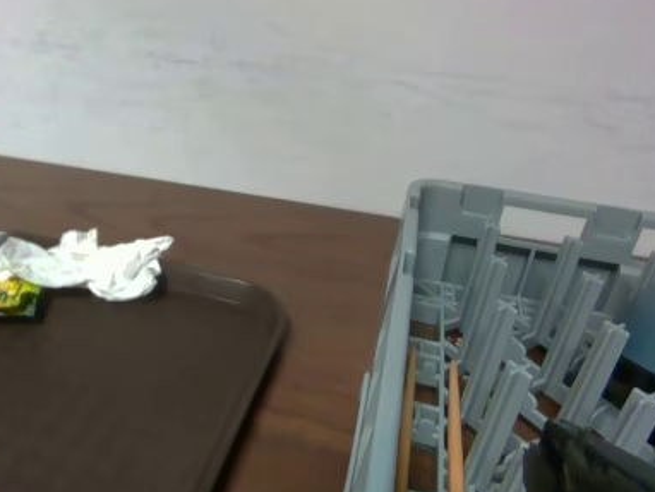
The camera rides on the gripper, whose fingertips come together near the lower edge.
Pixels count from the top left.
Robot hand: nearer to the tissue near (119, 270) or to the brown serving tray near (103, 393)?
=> the brown serving tray
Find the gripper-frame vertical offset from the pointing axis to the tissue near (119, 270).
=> 10.8 cm down
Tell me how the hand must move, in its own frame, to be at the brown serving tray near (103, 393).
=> 9.1 cm to the left, 14.3 cm down, 20.9 cm forward
